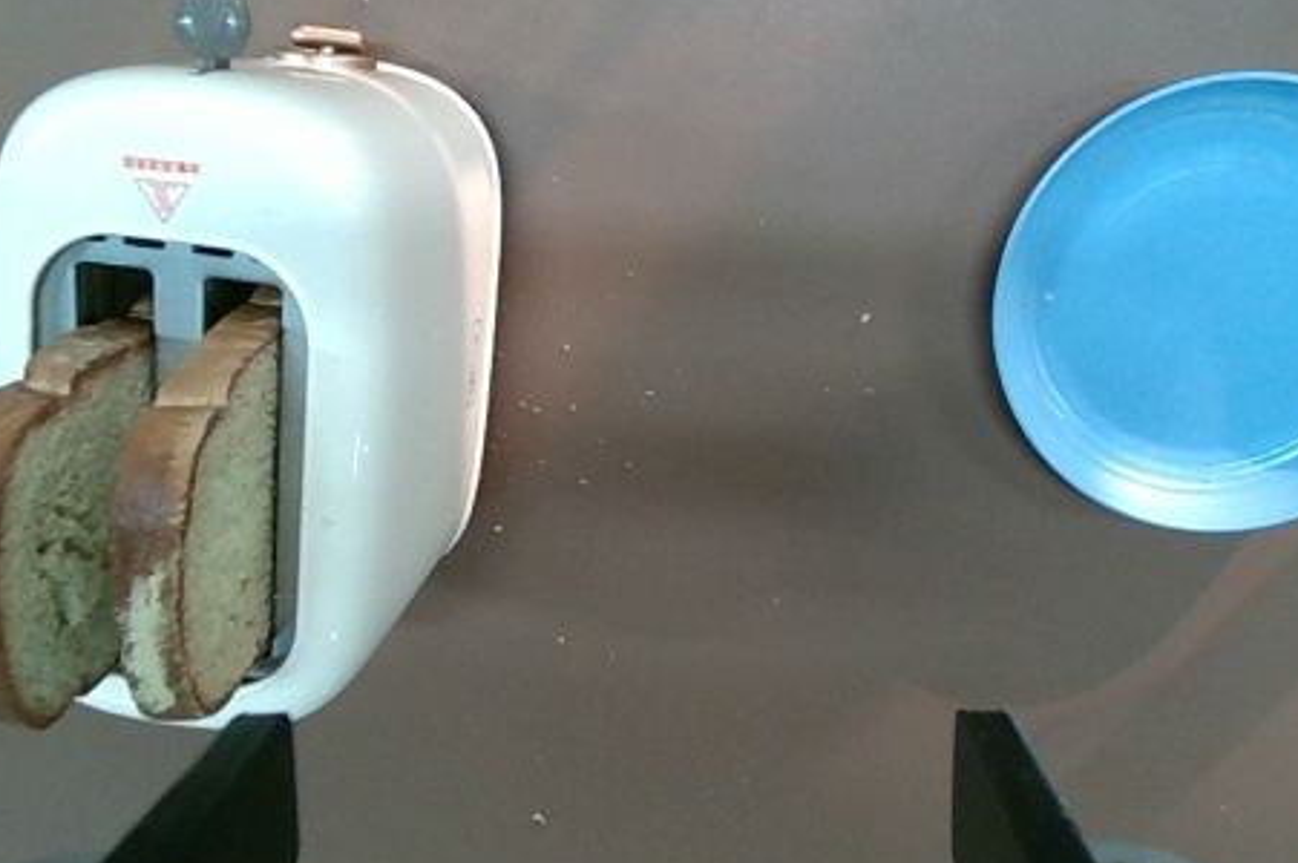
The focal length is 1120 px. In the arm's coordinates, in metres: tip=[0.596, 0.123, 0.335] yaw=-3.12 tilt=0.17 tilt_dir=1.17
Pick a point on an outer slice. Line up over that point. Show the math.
Outer slice: pixel (21, 617)
Spot straight below the gripper: (731, 263)
Gap right in the picture ≈ -0.187 m
Gap up in the picture ≈ -0.051 m
Picture right, in the arm's axes = (cos(yaw), sin(yaw)) = (cos(-3.12), sin(-3.12)) = (-1.000, -0.022)
Picture up, in the arm's axes = (-sin(yaw), cos(yaw)) = (0.022, -1.000)
Move = gap right × picture right + gap up × picture up = -0.187 × (-1.000, -0.022) + (-0.051) × (0.022, -1.000) = (0.186, 0.055) m
Target = tip + move = (0.596, 0.123) + (0.186, 0.055) = (0.782, 0.178) m
Length of the move = √(0.186² + 0.055²) = 0.194 m
Lined up to begin with (within 0.02 m)? 0.194 ≥ 0.02, so no
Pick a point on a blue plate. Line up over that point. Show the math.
Blue plate: pixel (1239, 300)
Spot straight below the gripper: (731, 263)
Gap right in the picture ≈ 0.223 m
Gap up in the picture ≈ -0.018 m
Picture right, in the arm's axes = (cos(yaw), sin(yaw)) = (cos(-3.12), sin(-3.12)) = (-1.000, -0.022)
Picture up, in the arm's axes = (-sin(yaw), cos(yaw)) = (0.022, -1.000)
Move = gap right × picture right + gap up × picture up = 0.223 × (-1.000, -0.022) + (-0.018) × (0.022, -1.000) = (-0.223, 0.013) m
Target = tip + move = (0.596, 0.123) + (-0.223, 0.013) = (0.373, 0.136) m
Length of the move = √((-0.223)² + 0.013²) = 0.223 m
Lined up to begin with (within 0.02 m)? 0.223 ≥ 0.02, so no
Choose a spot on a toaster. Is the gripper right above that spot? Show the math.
Toaster: pixel (318, 171)
Spot straight below the gripper: (731, 263)
Gap right in the picture ≈ -0.118 m
Gap up in the picture ≈ 0.063 m
Picture right, in the arm's axes = (cos(yaw), sin(yaw)) = (cos(-3.12), sin(-3.12)) = (-1.000, -0.022)
Picture up, in the arm's axes = (-sin(yaw), cos(yaw)) = (0.022, -1.000)
Move = gap right × picture right + gap up × picture up = -0.118 × (-1.000, -0.022) + 0.063 × (0.022, -1.000) = (0.119, -0.060) m
Target = tip + move = (0.596, 0.123) + (0.119, -0.060) = (0.715, 0.063) m
Length of the move = √(0.119² + (-0.060)²) = 0.133 m
Lined up (within 0.02 m)? 0.133 ≥ 0.02, so no
